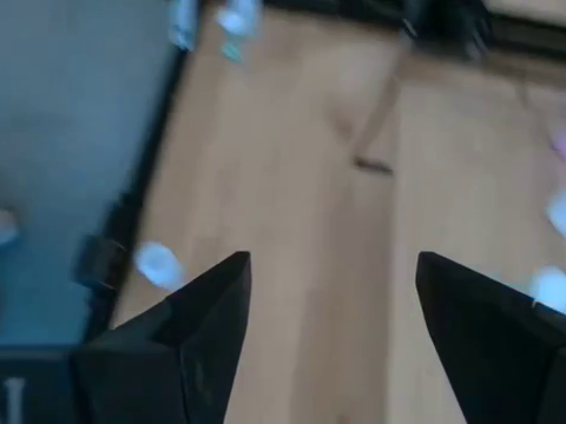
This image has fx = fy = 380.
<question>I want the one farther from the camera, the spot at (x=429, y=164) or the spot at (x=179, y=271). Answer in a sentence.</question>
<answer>Measured from the camera, the farther of the spot at (x=429, y=164) and the spot at (x=179, y=271) is the spot at (x=179, y=271).</answer>
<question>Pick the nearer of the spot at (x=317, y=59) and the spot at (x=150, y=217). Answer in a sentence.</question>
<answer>Between the spot at (x=317, y=59) and the spot at (x=150, y=217), the lens is nearest to the spot at (x=150, y=217).</answer>
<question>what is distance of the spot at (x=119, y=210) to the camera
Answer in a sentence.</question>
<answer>The camera sees the spot at (x=119, y=210) at a depth of 43 centimetres.</answer>
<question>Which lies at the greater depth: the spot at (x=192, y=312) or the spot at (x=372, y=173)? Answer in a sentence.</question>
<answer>Given the spot at (x=192, y=312) and the spot at (x=372, y=173), the farther one from the lens is the spot at (x=372, y=173).</answer>
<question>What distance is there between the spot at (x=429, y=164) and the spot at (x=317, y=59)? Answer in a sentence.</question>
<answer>As the crow flies, the spot at (x=429, y=164) to the spot at (x=317, y=59) is 30 centimetres.</answer>
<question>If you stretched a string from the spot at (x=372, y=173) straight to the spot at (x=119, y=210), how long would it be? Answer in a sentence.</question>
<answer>As the crow flies, the spot at (x=372, y=173) to the spot at (x=119, y=210) is 30 centimetres.</answer>
